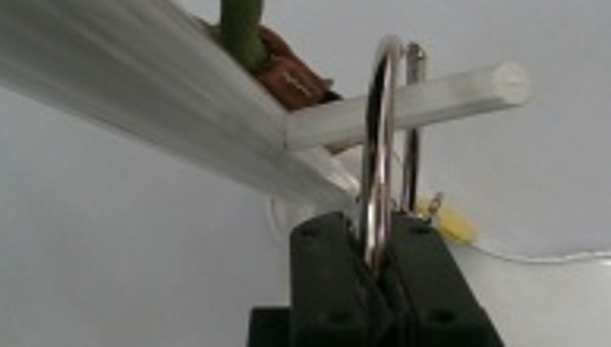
[INFO] camera range to the surface at (80, 105): 0.083 meters.
[INFO] camera range to the surface at (593, 89): 0.259 meters.
[INFO] distance from camera to the surface at (473, 231): 0.260 meters.
[INFO] closer one (the surface at (196, 127), the surface at (272, 276)): The surface at (196, 127).
[INFO] estimated depth of the surface at (177, 228): 0.290 meters.
[INFO] camera depth of the surface at (562, 105): 0.261 meters.
